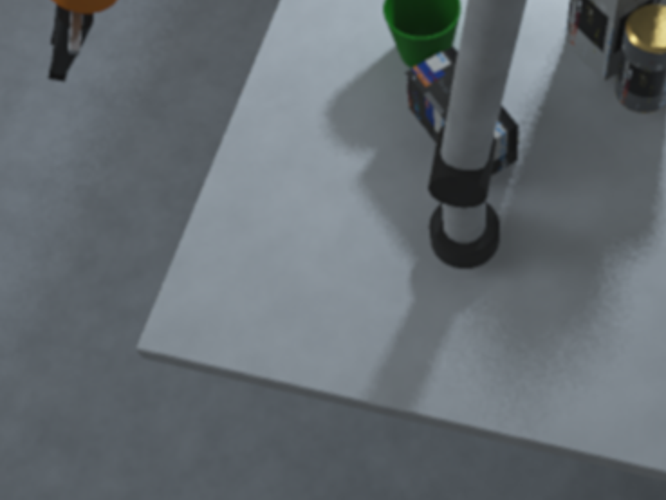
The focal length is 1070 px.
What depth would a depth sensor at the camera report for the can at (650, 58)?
113.0 cm
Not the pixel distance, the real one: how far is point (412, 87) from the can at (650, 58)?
26.6 cm
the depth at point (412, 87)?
120.8 cm
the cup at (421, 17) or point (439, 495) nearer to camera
the cup at (421, 17)
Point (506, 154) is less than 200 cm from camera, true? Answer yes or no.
yes
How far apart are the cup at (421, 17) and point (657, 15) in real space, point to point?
29.4 cm
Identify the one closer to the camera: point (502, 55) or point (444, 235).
point (502, 55)
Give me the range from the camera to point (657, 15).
113.7 cm
